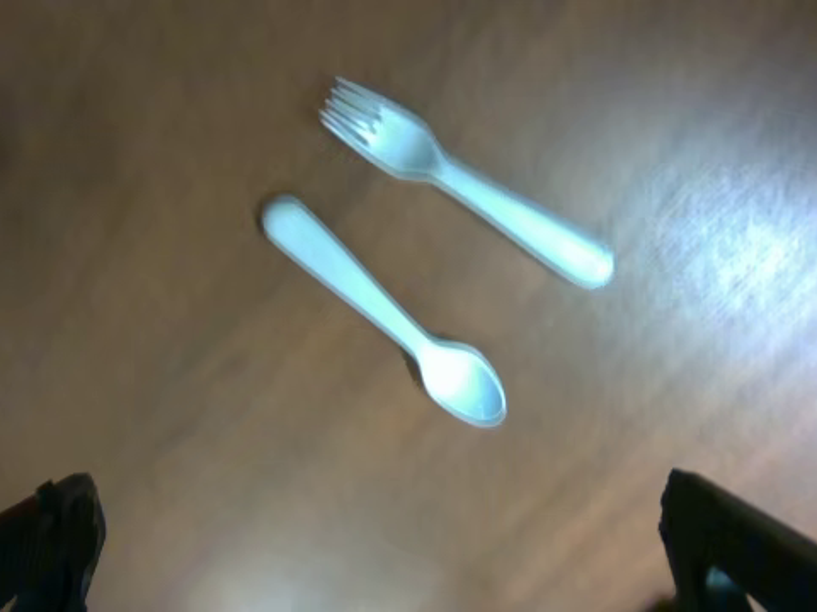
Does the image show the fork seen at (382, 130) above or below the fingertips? Above.
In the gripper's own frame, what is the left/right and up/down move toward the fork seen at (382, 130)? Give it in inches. 0.2 right; 1.5 up
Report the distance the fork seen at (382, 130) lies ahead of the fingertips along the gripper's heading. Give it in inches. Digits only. 7.5
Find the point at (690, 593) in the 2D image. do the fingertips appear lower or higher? Higher.
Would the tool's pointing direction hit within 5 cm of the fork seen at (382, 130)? Yep.
